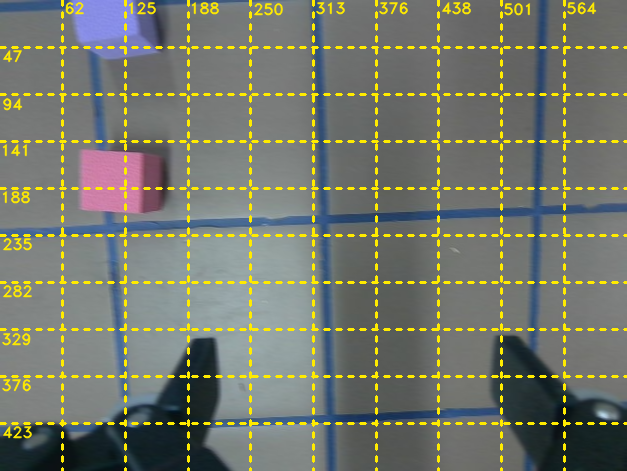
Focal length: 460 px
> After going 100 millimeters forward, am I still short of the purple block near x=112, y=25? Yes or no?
yes
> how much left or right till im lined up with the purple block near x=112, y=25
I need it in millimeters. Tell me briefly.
Best guess: 214 millimeters to the left.
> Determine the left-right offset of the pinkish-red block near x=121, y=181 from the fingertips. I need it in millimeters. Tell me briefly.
Around 215 millimeters to the left.
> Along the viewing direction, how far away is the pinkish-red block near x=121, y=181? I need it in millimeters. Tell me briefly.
The pinkish-red block near x=121, y=181 sits about 448 millimeters away.
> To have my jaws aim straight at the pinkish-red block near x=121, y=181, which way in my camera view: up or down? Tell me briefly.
Up, in its own frame.
